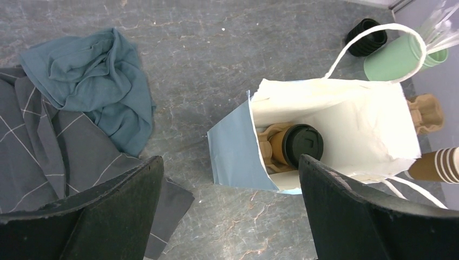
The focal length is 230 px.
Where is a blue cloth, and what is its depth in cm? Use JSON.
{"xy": [83, 70], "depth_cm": 36.5}
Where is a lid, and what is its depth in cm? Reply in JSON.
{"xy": [303, 141], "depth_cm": 43.1}
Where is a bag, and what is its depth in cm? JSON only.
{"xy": [356, 110], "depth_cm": 37.9}
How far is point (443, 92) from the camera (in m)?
0.717
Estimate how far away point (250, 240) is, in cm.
47.7
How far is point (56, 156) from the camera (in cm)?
33.1
